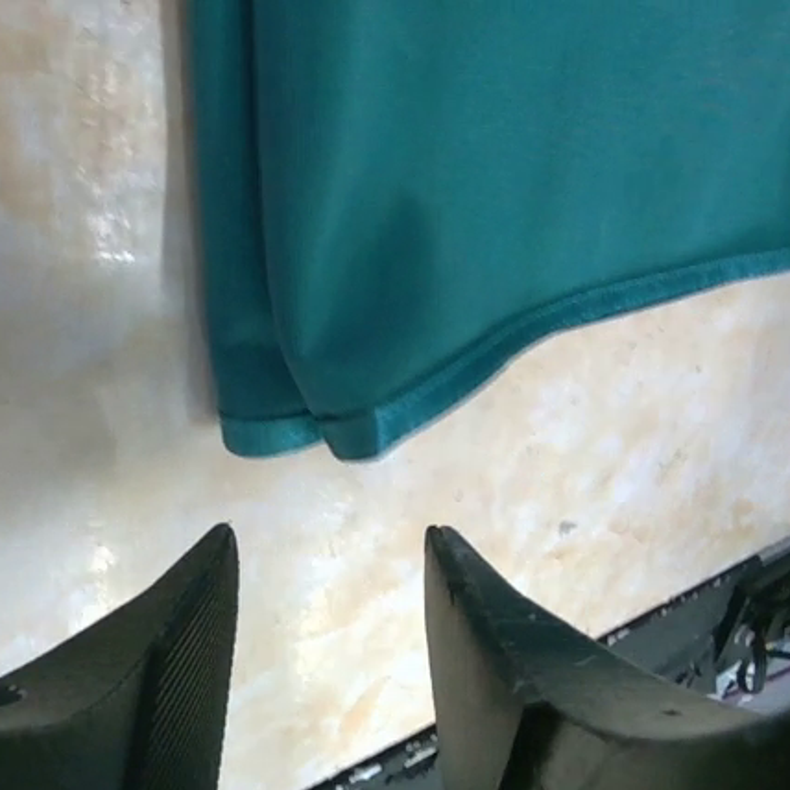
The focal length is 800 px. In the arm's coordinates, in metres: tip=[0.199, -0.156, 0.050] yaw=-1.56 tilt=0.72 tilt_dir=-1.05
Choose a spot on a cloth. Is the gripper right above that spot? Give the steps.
Cloth: pixel (495, 170)
Going straight down, the gripper lands at: (225, 458)
Offset right in the picture ≈ 0.074 m
Offset up in the picture ≈ 0.052 m
Picture right, in the arm's axes = (cos(yaw), sin(yaw)) = (cos(-1.56), sin(-1.56)) = (0.011, -1.000)
Picture up, in the arm's axes = (-sin(yaw), cos(yaw)) = (1.000, 0.011)
Move = offset right * picture right + offset up * picture up = 0.074 * (0.011, -1.000) + 0.052 * (1.000, 0.011) = (0.053, -0.073) m
Goal = tip + move = (0.199, -0.156) + (0.053, -0.073) = (0.252, -0.229) m
Length of the move = sqrt(0.053^2 + (-0.073)^2) = 0.090 m
Lined up (within 0.02 m)? 0.090 >= 0.02, so no
